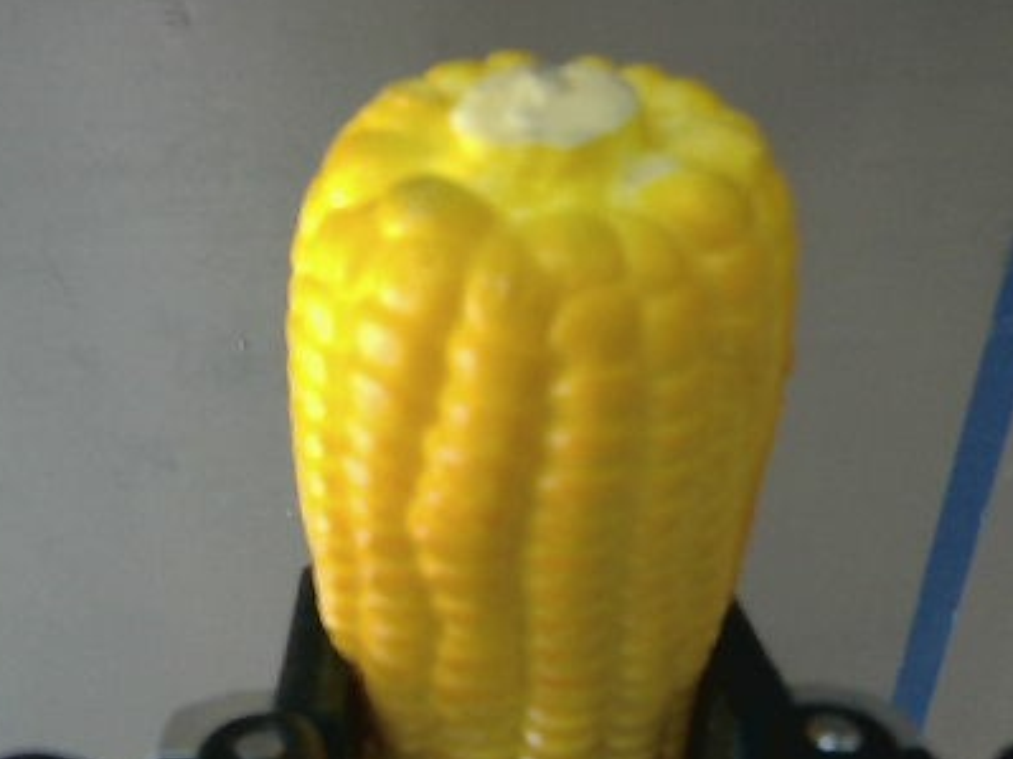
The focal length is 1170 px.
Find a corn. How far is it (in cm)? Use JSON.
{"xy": [542, 323], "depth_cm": 9.9}
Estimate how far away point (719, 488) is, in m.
0.114
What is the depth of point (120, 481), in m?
0.244
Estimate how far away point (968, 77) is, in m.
0.204
